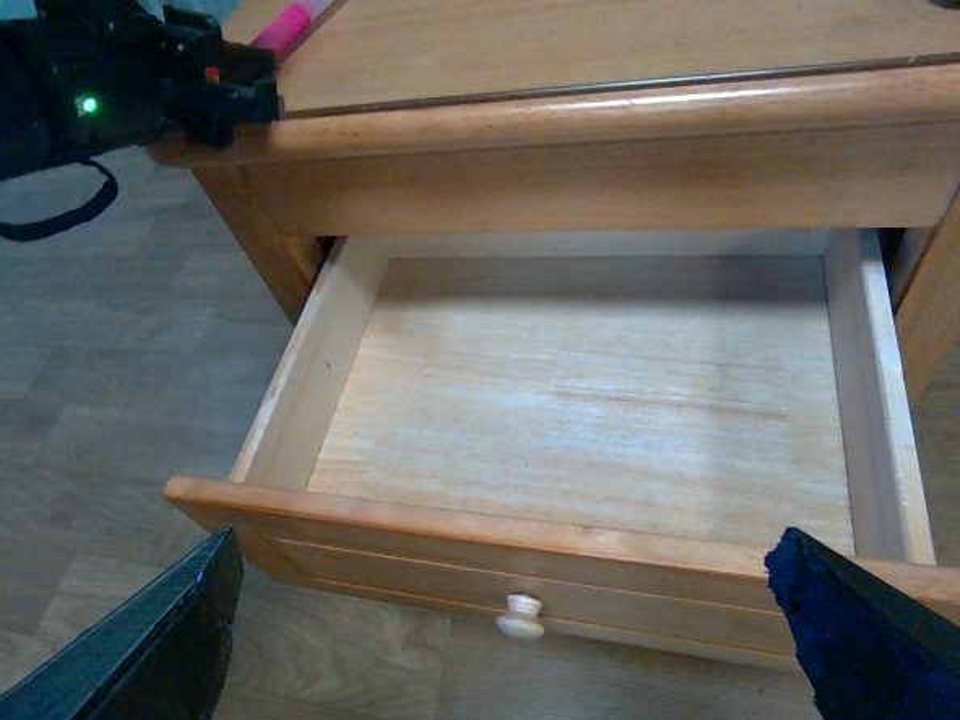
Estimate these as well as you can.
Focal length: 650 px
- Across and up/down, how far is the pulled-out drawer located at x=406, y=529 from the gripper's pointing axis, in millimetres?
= 24 left, 132 down
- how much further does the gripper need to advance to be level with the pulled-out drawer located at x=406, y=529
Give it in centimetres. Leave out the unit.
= 15.3
